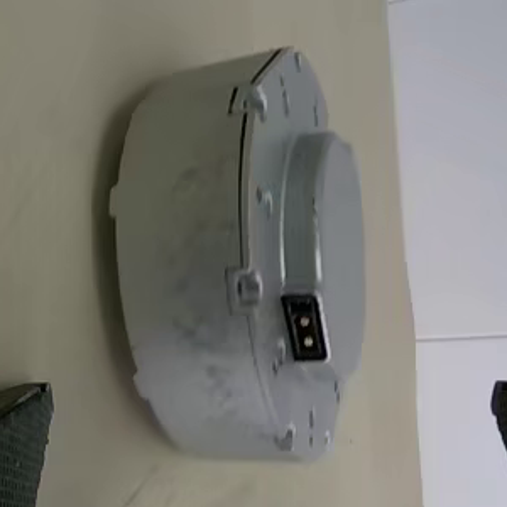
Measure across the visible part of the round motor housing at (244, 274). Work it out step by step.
Actual span: about 7.6 cm
Opposite edges: (218, 64), (267, 456)
Apparent span = sqrt((267 - 218)^2 + (456 - 64)^2) = 395 px
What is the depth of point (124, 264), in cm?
11.6
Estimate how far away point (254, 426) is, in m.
0.124
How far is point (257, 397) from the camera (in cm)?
11.8
